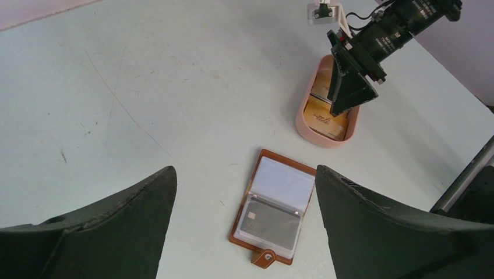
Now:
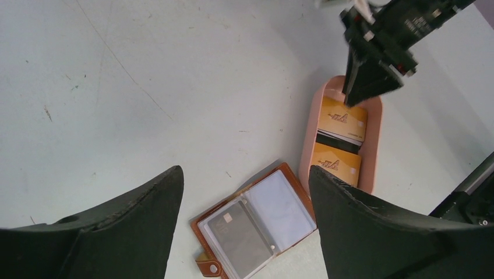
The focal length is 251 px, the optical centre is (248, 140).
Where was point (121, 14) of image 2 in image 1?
[128, 71]
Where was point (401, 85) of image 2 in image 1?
moved
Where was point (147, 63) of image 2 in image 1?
[149, 110]
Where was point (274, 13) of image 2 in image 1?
[256, 64]
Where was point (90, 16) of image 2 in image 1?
[102, 75]
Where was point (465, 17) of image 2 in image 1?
[419, 59]
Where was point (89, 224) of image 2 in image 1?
on the gripper
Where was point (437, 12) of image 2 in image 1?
moved
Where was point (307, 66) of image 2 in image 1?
[288, 105]
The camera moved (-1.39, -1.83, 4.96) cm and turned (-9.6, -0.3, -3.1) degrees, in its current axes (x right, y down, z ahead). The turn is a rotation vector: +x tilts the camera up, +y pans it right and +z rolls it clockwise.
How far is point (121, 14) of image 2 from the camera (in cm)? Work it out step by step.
Match in image 1: (128, 71)
Lens distortion: small
Corrected for the turn = (128, 71) rotated by (9.6, 0.3, 3.1) degrees = (127, 16)
Parallax in x = 127 − 121 = 6 px, too small to triangulate
Estimated depth ≈ 37.0 cm
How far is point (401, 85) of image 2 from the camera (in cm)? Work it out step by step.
Match in image 1: it moved, so can't triangulate
Estimated depth ≈ 30.8 cm
